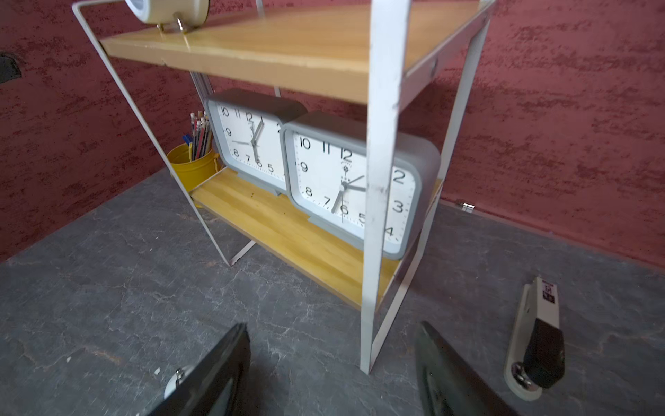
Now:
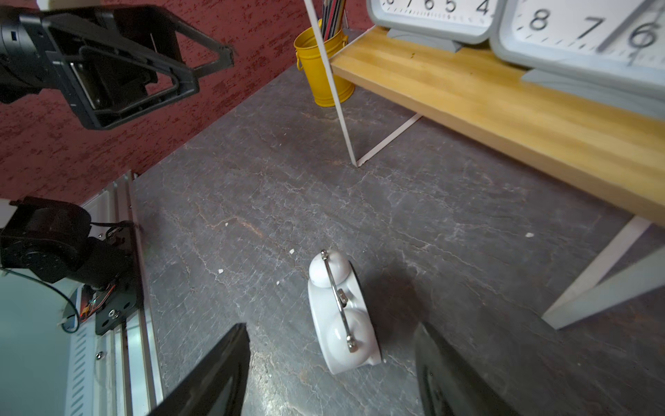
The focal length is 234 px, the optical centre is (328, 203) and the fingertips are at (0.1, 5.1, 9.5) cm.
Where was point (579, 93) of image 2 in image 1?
[331, 231]
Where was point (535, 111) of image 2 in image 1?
[311, 243]
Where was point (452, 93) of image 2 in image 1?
[272, 229]
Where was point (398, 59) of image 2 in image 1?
[242, 197]
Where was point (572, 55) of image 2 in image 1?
[324, 212]
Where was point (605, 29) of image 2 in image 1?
[332, 203]
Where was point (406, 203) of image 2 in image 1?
[271, 294]
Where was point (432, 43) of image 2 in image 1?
[264, 187]
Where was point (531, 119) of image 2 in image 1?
[309, 249]
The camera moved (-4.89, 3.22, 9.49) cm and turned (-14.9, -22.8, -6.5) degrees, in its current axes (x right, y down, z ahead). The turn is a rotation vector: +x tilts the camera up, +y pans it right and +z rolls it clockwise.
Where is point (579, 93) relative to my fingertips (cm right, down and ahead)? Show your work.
Same point in image 1: (331, 231)
Lens distortion: small
Without the rotation = (331, 231) rotated by (14.9, 22.8, 6.5) degrees = (430, 175)
Shift in x = 430 - 579 = -149 px
Pixels from centre = 430 - 328 = 102 px
Depth = (focal length × move right - pixels from centre × move ahead) / shift = (234 × (-4.89) - 102 × 9.49) / (-149) = (-1144.26 - 967.98) / (-149) = -2112.24 / (-149) = 14.2 cm
Right of the camera ≈ 15.3 cm
Down from the camera ≈ -6.3 cm
Offset = (right, down, depth) - fingertips = (15.3, -6.3, 14.2) - (0.1, 5.1, 9.5) = (15.2, -11.4, 4.7) cm
Is that point where the fingertips would close? no
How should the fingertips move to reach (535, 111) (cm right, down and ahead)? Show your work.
Same point in image 1: (311, 243)
Lens distortion: small
Without the rotation = (311, 243) rotated by (14.9, 22.8, 6.5) degrees = (406, 185)
Shift in x = 406 - 535 = -129 px
Pixels from centre = 406 - 328 = 78 px
Depth = (focal length × move right - pixels from centre × move ahead) / shift = (234 × (-4.89) - 78 × 9.49) / (-129) = (-1144.26 - 740.22) / (-129) = -1884.48 / (-129) = 14.6 cm
Right of the camera ≈ 13.0 cm
Down from the camera ≈ -5.4 cm
Offset = (right, down, depth) - fingertips = (13.0, -5.4, 14.6) - (0.1, 5.1, 9.5) = (12.9, -10.5, 5.1) cm
Is that point where the fingertips would close? no
